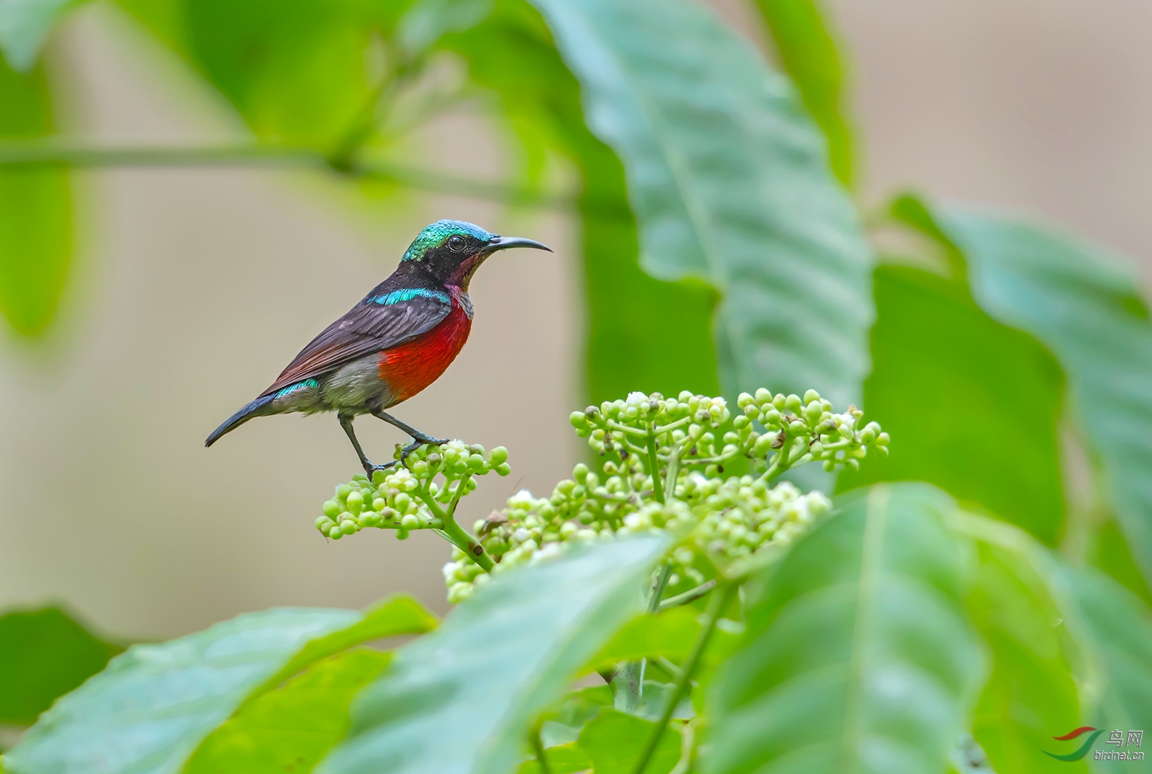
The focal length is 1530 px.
Operator: At what distance from the camera does the sunbird appear?
1: 15.2in
2: 10.2in
3: 22.5in
Robot: 1
Operator: From where the camera stands, is pixel (932, 656) or pixel (335, 362) closer?
1: pixel (335, 362)
2: pixel (932, 656)
Robot: 2
Operator: How far off is pixel (1009, 603) from whoever took this picture?
1: 13.2in
2: 8.8in
Robot: 1
Operator: Give the depth of pixel (474, 661) relative to the camera.
1: 12.0in
2: 6.1in
3: 3.1in
4: 23.7in
Robot: 1
Operator: Compute the norm of the vector from pixel (335, 362) to the sunbird seen at (387, 338). (Unit: inches)
Robot: 0.6in
Operator: Distance between pixel (1009, 603) and pixel (474, 661) please
1: 3.0in
2: 4.7in
Robot: 2
